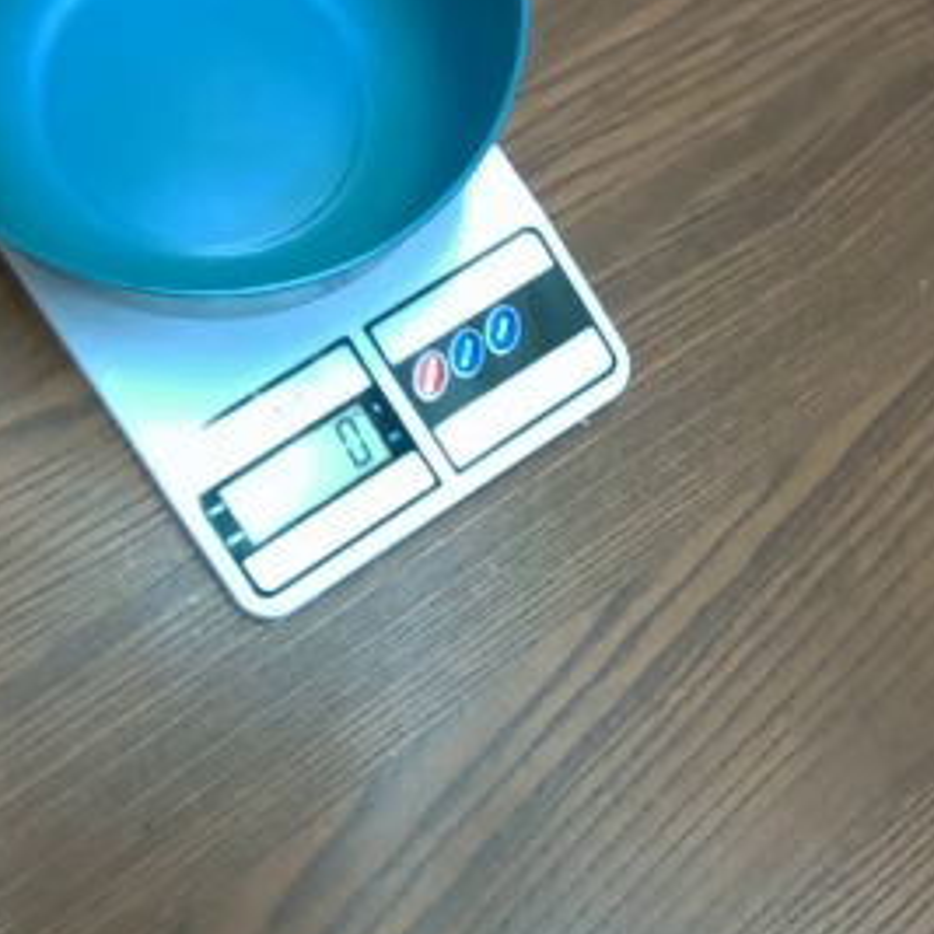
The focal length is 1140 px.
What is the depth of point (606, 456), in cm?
39.0
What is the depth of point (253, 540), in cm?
35.0
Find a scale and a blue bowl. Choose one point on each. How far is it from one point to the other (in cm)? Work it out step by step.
Scale: at (323, 414), depth ~ 35.6 cm
Blue bowl: at (197, 113), depth ~ 34.6 cm
Offset across the image ~ 9.8 cm
Depth offset = 35.6 - 34.6 = 1.0 cm
Total distance = sqrt(offset across the image**2 + depth offset**2) = sqrt(9.8**2 + 1.0**2) = 9.9 cm
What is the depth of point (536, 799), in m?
0.37
